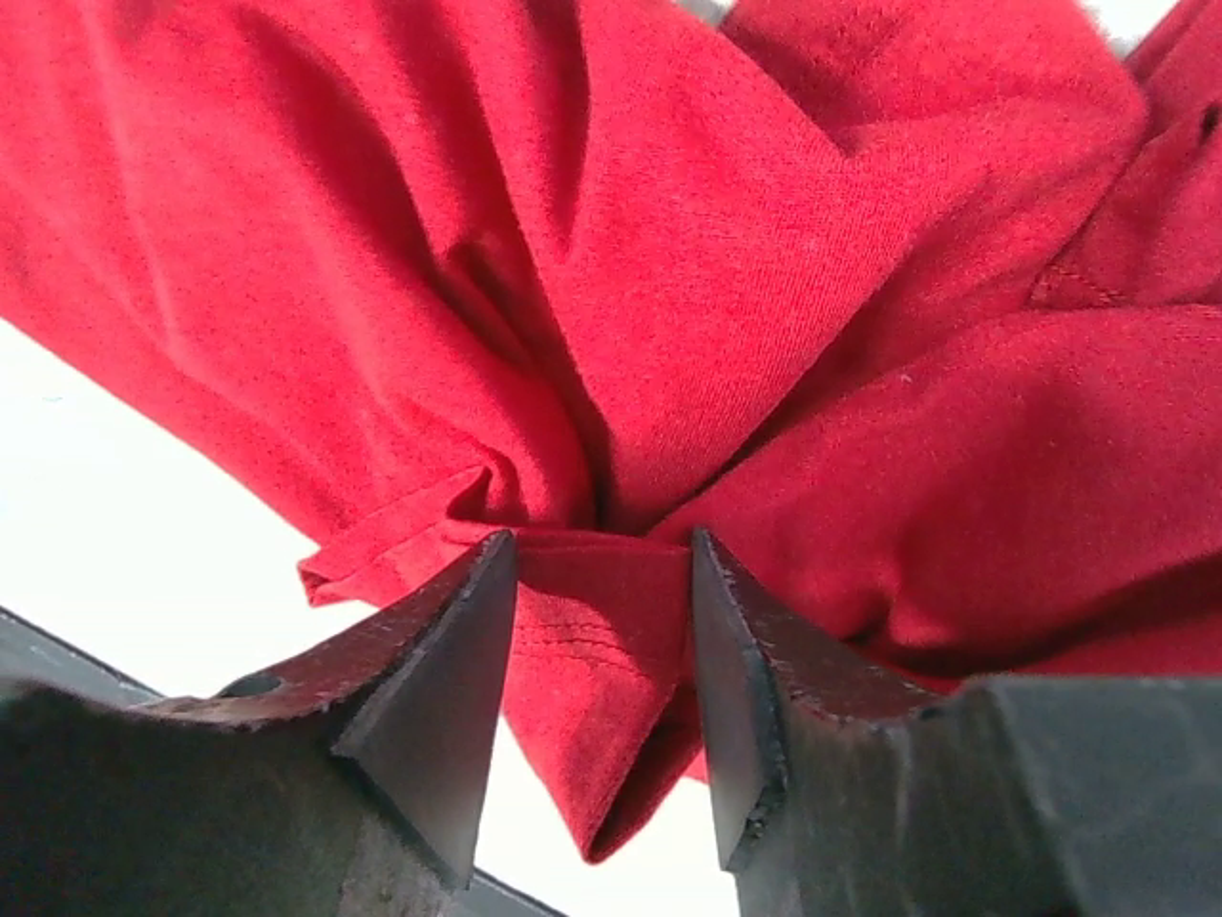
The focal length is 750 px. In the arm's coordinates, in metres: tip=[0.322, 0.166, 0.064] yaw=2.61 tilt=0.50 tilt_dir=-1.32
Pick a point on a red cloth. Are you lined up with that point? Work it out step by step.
Red cloth: at (842, 285)
Going straight down, the gripper lands at: (605, 539)
Gap right in the image ≈ 0.038 m
Gap up in the image ≈ 0.054 m
Image right, in the arm's axes = (cos(yaw), sin(yaw)) = (cos(2.61), sin(2.61)) = (-0.862, 0.507)
Image up, in the arm's axes = (-sin(yaw), cos(yaw)) = (-0.507, -0.862)
Move = gap right * image right + gap up * image up = 0.038 * (-0.862, 0.507) + 0.054 * (-0.507, -0.862) = (-0.060, -0.027) m
New position = tip + move = (0.322, 0.166) + (-0.060, -0.027) = (0.262, 0.139) m
Distance to move = sqrt((-0.060)^2 + (-0.027)^2) = 0.066 m
Lined up (within 0.02 m)? 0.066 >= 0.02, so no
